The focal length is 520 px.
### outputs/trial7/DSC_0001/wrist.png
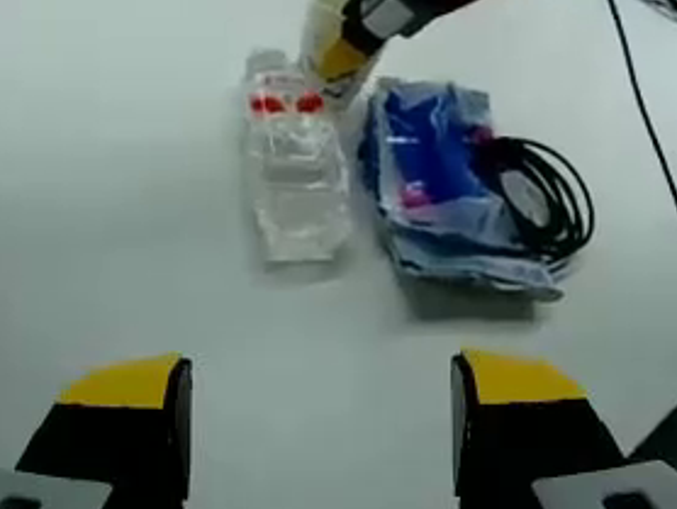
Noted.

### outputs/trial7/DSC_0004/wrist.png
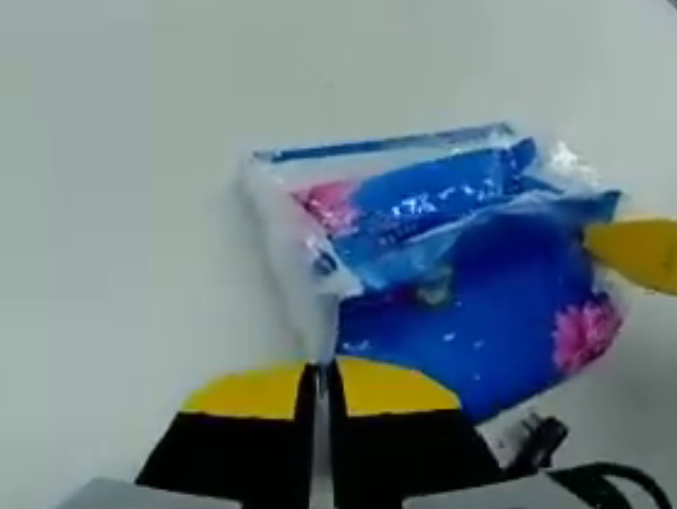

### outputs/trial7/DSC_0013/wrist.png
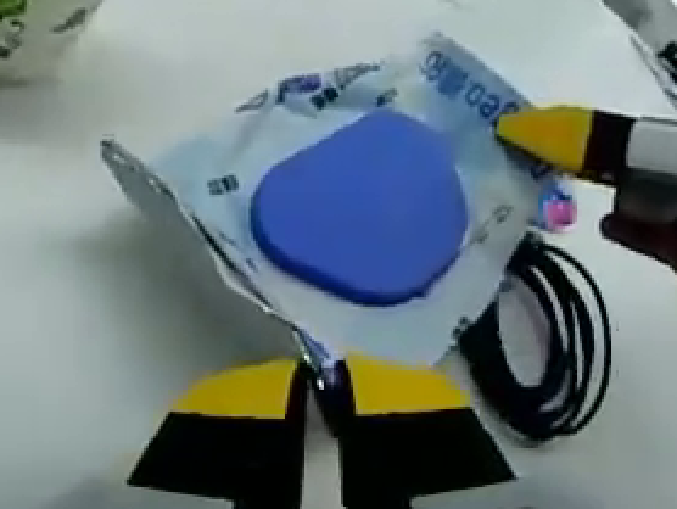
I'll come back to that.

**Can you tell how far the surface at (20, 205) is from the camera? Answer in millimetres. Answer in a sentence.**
The distance between the camera and the surface at (20, 205) comes out to 152 mm.

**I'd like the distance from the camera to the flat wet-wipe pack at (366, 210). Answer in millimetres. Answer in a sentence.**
The camera is separated from the flat wet-wipe pack at (366, 210) by 190 mm.

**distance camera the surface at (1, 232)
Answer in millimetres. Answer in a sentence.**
In this image, the depth of the surface at (1, 232) is roughly 144 mm.

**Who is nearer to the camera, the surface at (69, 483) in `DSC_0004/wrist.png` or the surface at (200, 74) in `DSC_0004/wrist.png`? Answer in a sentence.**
Out of the surface at (69, 483) in `DSC_0004/wrist.png` and the surface at (200, 74) in `DSC_0004/wrist.png`, closest to the camera is the surface at (69, 483) in `DSC_0004/wrist.png`.

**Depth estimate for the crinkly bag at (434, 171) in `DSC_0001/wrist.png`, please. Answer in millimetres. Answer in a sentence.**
The photo places the crinkly bag at (434, 171) in `DSC_0001/wrist.png` at a depth of 333 mm.

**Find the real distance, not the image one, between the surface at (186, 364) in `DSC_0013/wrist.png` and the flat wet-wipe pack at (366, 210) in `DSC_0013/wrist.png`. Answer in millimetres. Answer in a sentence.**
The vector from the surface at (186, 364) in `DSC_0013/wrist.png` to the flat wet-wipe pack at (366, 210) in `DSC_0013/wrist.png` has a length of 85 mm.

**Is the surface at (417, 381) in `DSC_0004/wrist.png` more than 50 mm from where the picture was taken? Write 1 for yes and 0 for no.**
1

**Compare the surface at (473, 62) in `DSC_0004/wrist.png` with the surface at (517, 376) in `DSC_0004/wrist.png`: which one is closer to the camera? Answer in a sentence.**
Between the surface at (473, 62) in `DSC_0004/wrist.png` and the surface at (517, 376) in `DSC_0004/wrist.png`, the one closer to the camera is the surface at (517, 376) in `DSC_0004/wrist.png`.

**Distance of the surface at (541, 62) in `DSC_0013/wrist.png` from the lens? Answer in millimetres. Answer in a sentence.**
Seen from the camera, the surface at (541, 62) in `DSC_0013/wrist.png` lies at a depth of 537 mm.

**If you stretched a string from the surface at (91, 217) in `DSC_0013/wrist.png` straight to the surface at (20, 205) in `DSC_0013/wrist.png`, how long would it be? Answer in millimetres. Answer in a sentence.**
Measured point to point, the surface at (91, 217) in `DSC_0013/wrist.png` and the surface at (20, 205) in `DSC_0013/wrist.png` are 26 mm apart.

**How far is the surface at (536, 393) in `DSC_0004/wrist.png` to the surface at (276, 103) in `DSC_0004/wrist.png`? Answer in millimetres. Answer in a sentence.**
Measured point to point, the surface at (536, 393) in `DSC_0004/wrist.png` and the surface at (276, 103) in `DSC_0004/wrist.png` are 155 mm apart.

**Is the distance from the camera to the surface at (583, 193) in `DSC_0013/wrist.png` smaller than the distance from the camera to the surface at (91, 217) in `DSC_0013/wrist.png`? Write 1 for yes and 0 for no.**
0

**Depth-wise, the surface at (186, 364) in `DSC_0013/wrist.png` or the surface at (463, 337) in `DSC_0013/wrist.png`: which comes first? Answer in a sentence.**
Out of the surface at (186, 364) in `DSC_0013/wrist.png` and the surface at (463, 337) in `DSC_0013/wrist.png`, closest to the camera is the surface at (186, 364) in `DSC_0013/wrist.png`.

